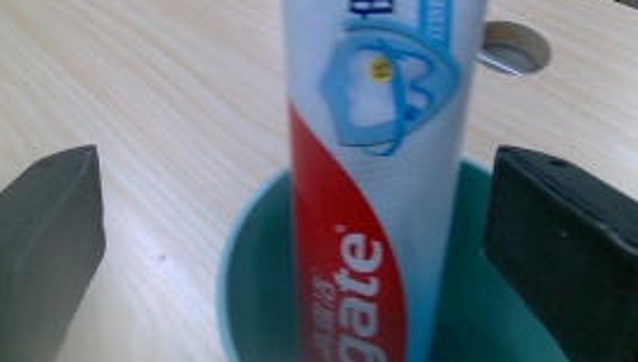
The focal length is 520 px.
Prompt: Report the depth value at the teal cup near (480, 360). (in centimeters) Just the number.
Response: 19

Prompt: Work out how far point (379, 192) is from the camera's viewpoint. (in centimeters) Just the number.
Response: 12

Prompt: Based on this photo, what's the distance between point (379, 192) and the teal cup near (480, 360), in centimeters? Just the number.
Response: 10

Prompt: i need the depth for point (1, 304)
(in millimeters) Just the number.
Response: 60

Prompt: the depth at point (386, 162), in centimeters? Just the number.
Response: 12

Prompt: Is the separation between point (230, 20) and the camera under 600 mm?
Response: yes

